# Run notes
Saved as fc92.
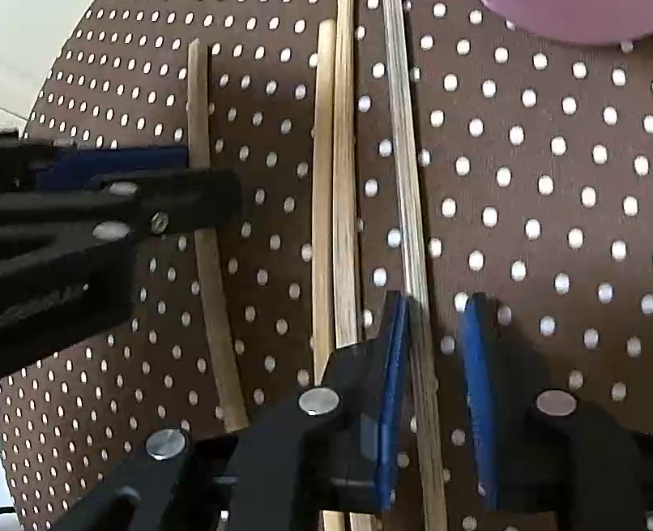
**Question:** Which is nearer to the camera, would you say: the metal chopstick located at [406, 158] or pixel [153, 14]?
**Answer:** The metal chopstick located at [406, 158].

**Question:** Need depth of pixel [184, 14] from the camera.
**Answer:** 17.9 cm.

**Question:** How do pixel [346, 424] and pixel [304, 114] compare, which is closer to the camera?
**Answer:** Pixel [346, 424].

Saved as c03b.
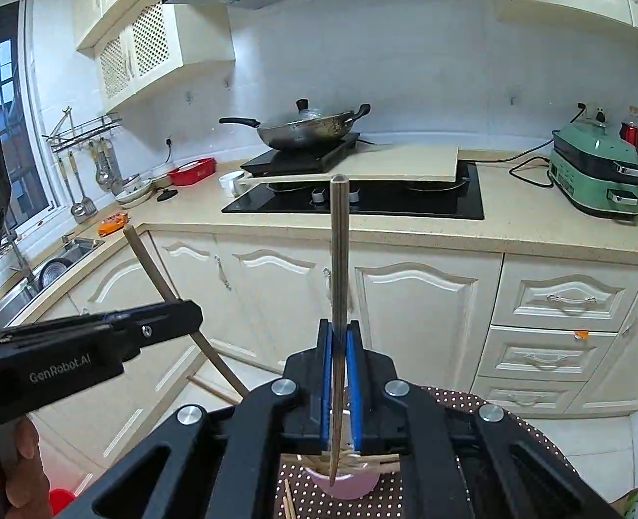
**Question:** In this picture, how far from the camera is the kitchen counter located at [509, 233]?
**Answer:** 52.5 cm.

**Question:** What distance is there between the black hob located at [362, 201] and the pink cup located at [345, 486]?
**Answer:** 64.1 cm.

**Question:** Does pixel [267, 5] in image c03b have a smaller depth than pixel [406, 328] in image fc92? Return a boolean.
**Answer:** False

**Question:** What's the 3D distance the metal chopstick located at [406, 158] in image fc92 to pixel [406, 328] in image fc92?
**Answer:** 4.7 cm.

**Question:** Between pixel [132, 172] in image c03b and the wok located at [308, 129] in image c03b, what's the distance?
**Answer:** 123.1 cm.

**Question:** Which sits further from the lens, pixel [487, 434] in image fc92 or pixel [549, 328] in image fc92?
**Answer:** Pixel [549, 328] in image fc92.

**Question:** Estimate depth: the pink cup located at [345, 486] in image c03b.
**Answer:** 23.6 cm.

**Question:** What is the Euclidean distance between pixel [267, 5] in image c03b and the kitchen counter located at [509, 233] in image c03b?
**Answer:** 120.9 cm.

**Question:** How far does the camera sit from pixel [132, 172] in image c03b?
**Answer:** 143.8 cm.

